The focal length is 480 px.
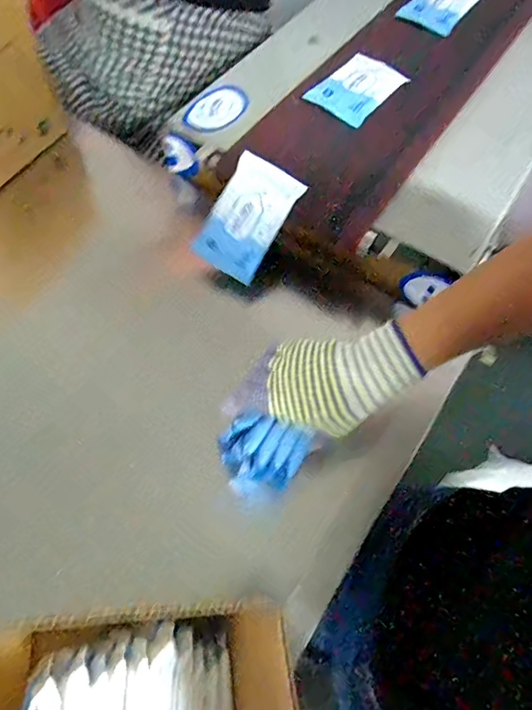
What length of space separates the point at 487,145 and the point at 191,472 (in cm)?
70.3

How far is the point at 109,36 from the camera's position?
85.1 cm

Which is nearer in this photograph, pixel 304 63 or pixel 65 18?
pixel 304 63

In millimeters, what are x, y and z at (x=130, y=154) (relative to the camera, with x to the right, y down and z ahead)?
(-229, -340, 825)

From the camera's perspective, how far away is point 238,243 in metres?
0.573

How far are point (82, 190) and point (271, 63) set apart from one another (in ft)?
1.308

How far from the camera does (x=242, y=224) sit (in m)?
0.570

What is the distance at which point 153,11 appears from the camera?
0.810 meters

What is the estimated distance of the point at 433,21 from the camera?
820 mm

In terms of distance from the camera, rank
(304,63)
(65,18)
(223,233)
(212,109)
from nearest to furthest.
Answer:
(223,233)
(212,109)
(304,63)
(65,18)

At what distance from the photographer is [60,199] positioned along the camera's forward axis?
76.5 cm

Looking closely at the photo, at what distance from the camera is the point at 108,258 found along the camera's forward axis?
2.779 ft

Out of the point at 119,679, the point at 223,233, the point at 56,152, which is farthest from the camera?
the point at 56,152

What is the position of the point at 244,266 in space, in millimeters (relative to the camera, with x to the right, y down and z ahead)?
(-25, -105, 576)

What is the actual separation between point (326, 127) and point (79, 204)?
0.414 m

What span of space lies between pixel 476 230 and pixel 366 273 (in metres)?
0.147

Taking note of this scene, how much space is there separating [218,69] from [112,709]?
94.3 cm

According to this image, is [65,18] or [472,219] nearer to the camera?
[472,219]

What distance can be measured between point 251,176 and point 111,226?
14.36 inches

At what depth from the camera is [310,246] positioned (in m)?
0.643

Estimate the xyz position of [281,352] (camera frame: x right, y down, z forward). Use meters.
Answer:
(0.014, -0.002, 0.445)

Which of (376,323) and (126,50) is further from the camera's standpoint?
(126,50)

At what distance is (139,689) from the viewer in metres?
0.326
